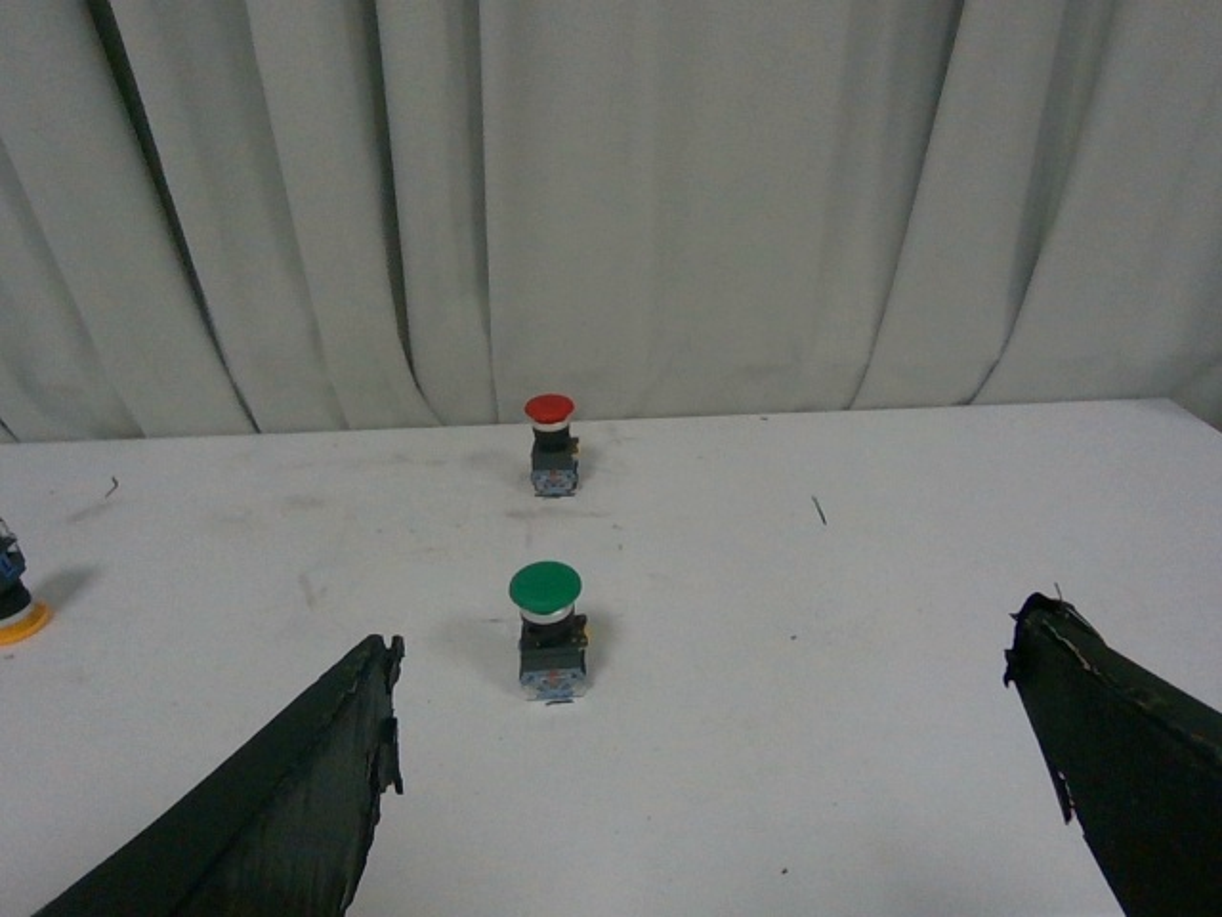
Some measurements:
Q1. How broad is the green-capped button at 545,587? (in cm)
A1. 3.7

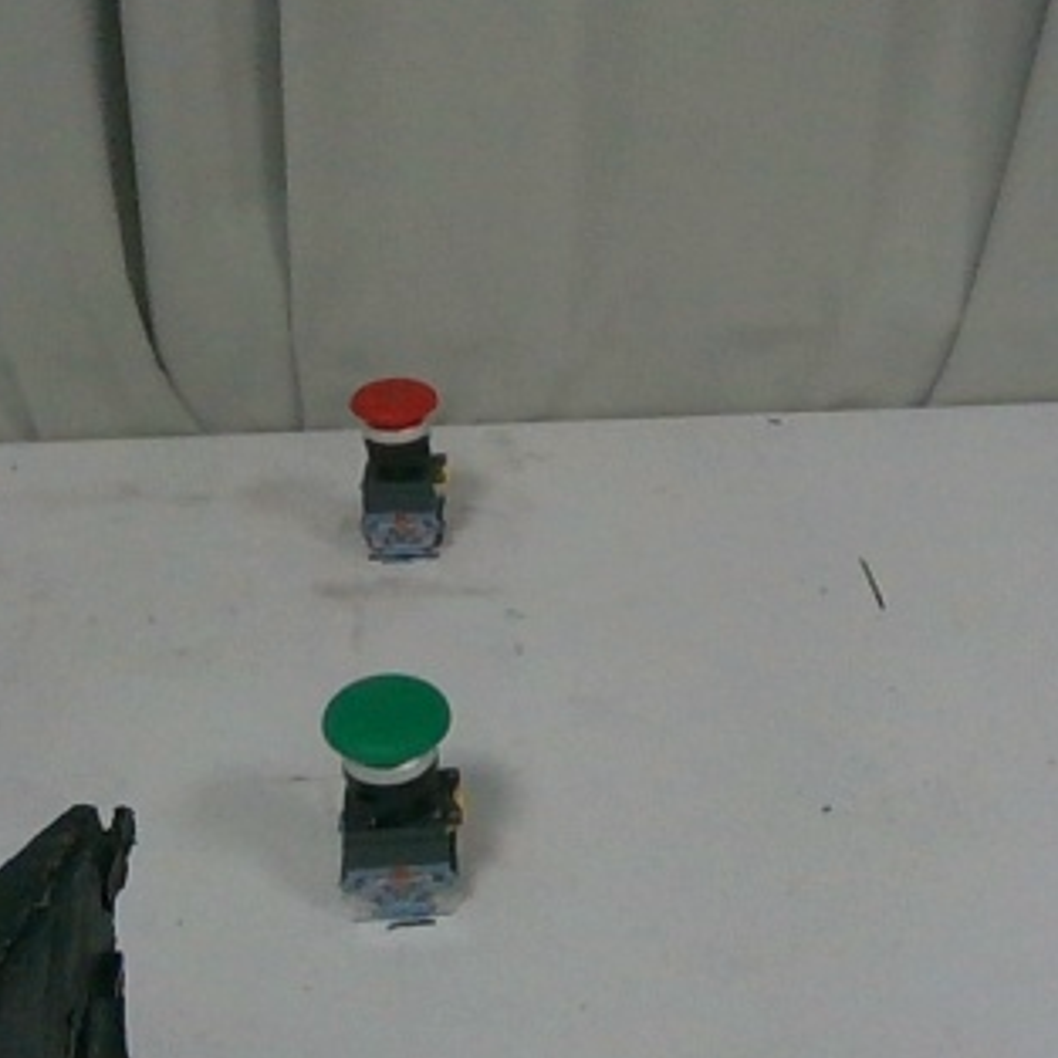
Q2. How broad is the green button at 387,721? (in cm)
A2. 3.7

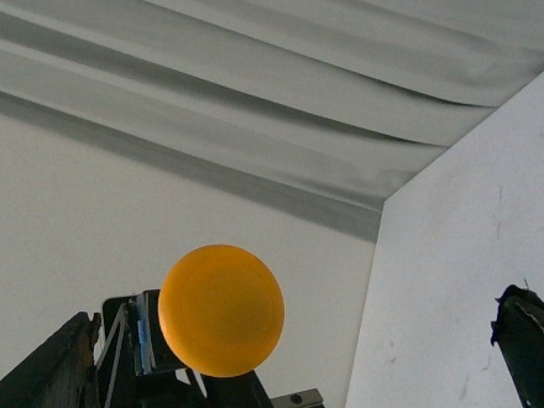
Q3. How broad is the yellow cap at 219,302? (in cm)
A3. 3.7

